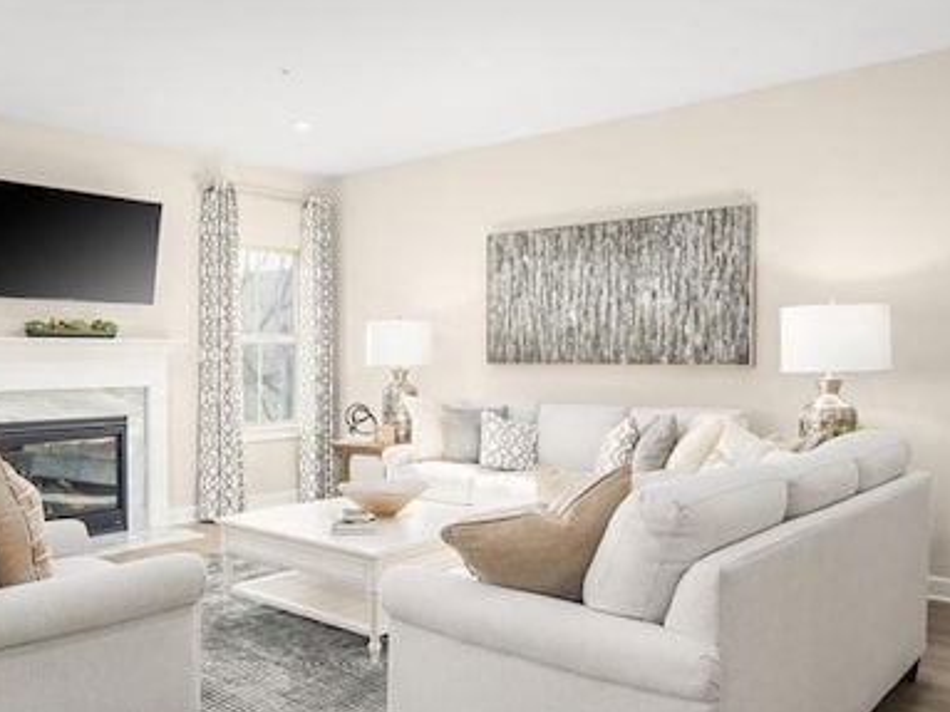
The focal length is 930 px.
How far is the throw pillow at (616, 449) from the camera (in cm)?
516.4
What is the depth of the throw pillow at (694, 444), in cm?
457.4
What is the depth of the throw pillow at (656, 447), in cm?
495.7
